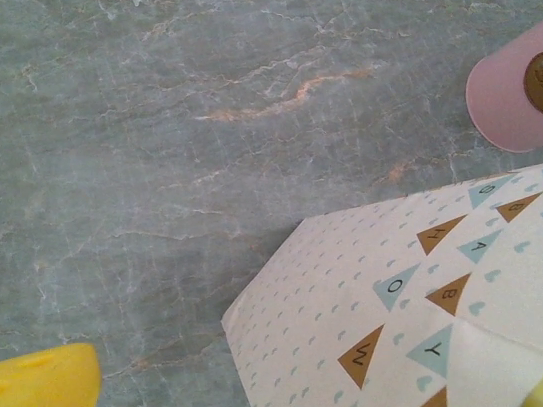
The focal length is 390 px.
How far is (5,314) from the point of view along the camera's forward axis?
0.281 meters

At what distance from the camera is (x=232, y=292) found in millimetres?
318

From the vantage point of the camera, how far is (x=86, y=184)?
1.004 feet

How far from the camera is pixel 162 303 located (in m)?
0.306

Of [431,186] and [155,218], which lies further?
[431,186]

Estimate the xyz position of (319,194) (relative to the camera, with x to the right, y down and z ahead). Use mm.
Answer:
(42, -8, 347)

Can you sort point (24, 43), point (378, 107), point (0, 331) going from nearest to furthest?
point (0, 331) < point (24, 43) < point (378, 107)

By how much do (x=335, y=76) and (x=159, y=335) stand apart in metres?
0.272

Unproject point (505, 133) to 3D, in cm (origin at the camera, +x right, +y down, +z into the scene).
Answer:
(22.1, -6.6, 37.2)

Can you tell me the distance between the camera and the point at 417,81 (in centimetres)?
38.5

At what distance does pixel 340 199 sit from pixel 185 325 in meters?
0.168

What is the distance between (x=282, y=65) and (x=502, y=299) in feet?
1.009

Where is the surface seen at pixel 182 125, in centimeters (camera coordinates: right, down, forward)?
(-7.5, -6.5, 32.9)

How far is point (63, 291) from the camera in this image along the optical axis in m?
0.292

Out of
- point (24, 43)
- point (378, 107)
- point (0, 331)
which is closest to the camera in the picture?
point (0, 331)

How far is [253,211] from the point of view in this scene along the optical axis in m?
0.332

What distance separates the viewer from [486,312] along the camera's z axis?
0.091 meters

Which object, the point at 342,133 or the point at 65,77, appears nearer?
the point at 65,77

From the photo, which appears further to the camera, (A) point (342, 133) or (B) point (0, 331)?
(A) point (342, 133)

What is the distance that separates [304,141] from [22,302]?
257mm

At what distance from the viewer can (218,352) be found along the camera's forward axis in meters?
0.310

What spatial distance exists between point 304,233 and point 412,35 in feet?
0.787

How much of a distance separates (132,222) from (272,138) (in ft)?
0.449
